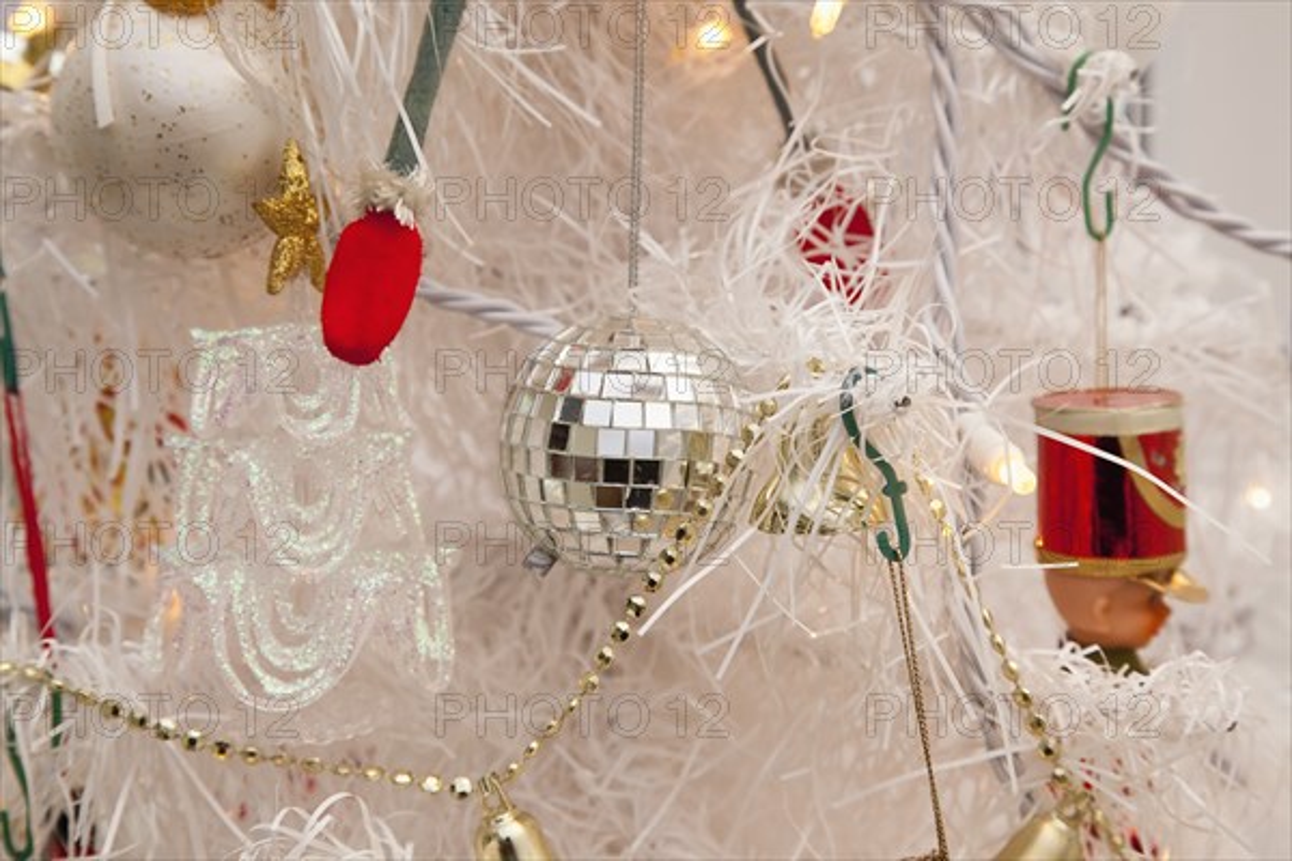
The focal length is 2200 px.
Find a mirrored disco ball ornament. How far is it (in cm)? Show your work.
Position in the image: (619, 442)
Edge pixels: (550, 554), (687, 328)
Size in pixels = √((687 − 550)² + (554 − 328)²) = 264 px
Actual size ≈ 5.3 cm
Distance = focal length × actual size ÷ size in pixels = 2200 × 5.3 ÷ 264 = 44.2 cm
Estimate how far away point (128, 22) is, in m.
0.467
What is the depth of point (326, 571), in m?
0.484
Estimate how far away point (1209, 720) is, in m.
0.478
